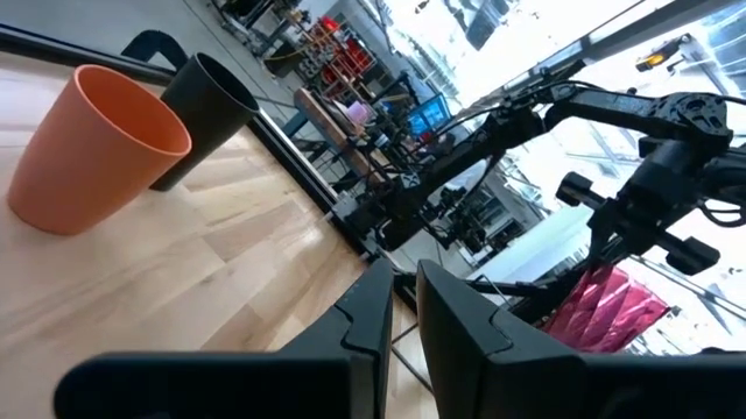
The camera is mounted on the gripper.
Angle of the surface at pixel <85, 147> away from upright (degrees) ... 8°
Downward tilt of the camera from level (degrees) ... 12°
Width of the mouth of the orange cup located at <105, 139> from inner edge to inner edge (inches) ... 3 inches
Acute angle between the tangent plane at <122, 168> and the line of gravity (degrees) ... 7°
